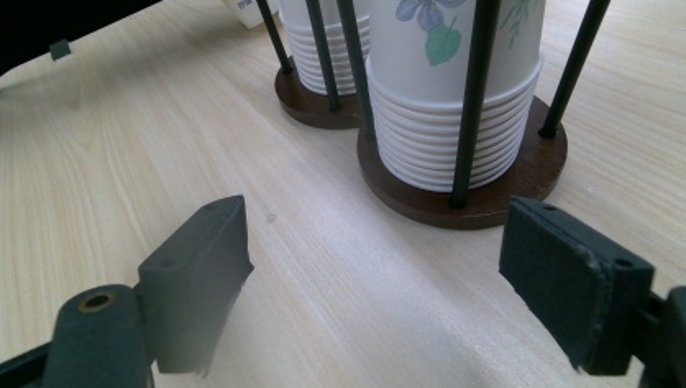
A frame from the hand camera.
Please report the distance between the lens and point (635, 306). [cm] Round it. About 6 centimetres
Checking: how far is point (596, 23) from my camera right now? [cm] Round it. About 14 centimetres
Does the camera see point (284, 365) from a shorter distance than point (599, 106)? Yes
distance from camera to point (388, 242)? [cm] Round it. About 17 centimetres
